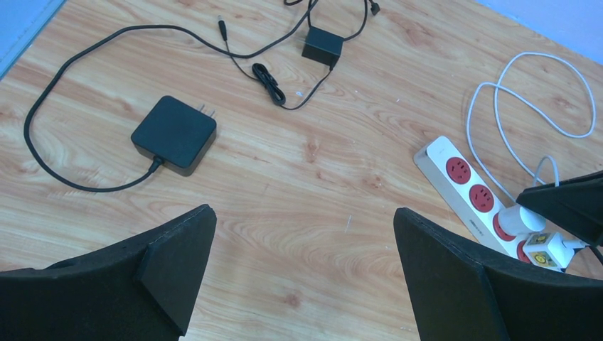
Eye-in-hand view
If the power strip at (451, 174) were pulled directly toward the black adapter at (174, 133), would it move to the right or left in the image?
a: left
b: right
a

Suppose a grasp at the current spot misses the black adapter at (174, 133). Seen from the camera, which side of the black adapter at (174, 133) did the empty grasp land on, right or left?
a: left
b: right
b

